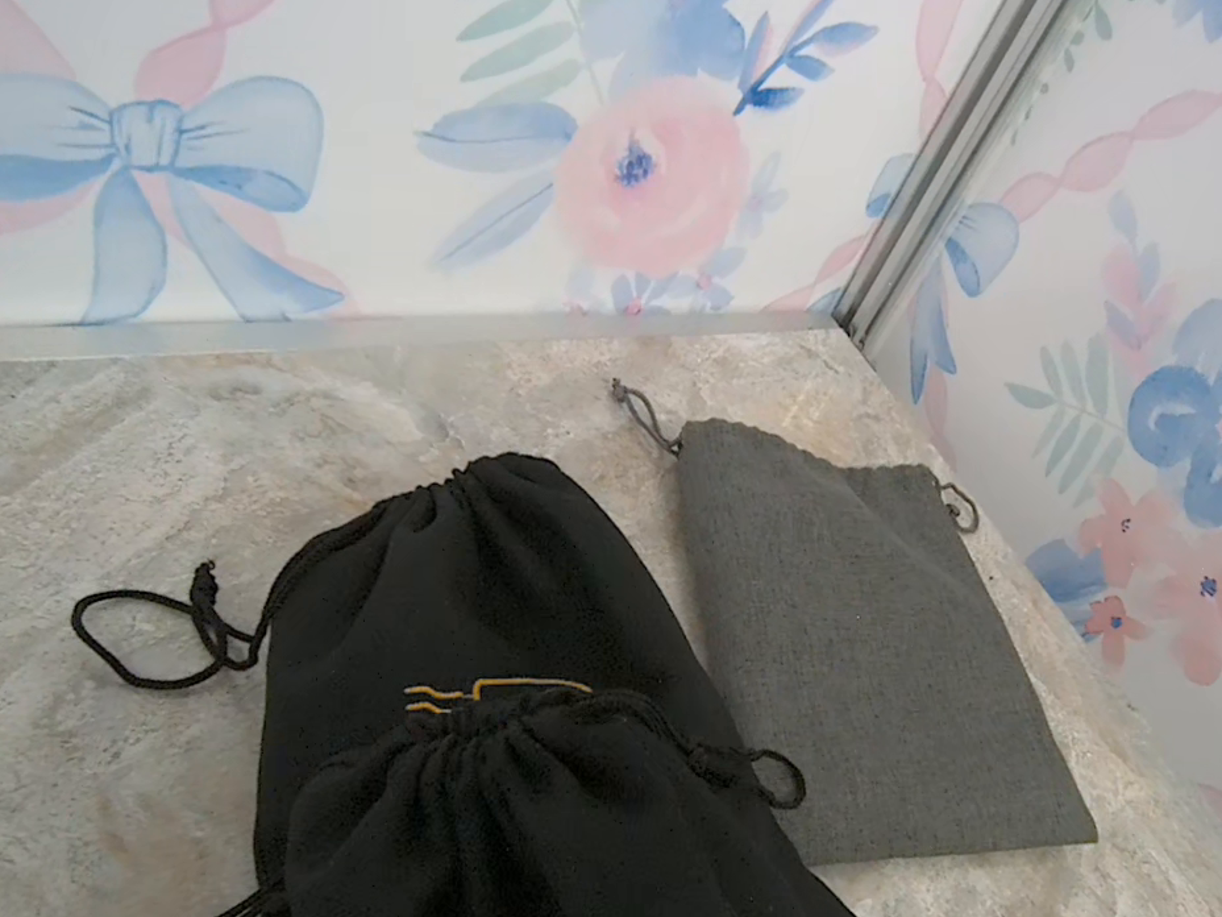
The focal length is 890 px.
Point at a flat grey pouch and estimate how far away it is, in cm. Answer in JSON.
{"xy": [869, 664], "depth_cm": 45.1}
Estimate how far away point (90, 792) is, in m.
0.29
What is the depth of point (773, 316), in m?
0.68
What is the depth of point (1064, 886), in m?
0.45
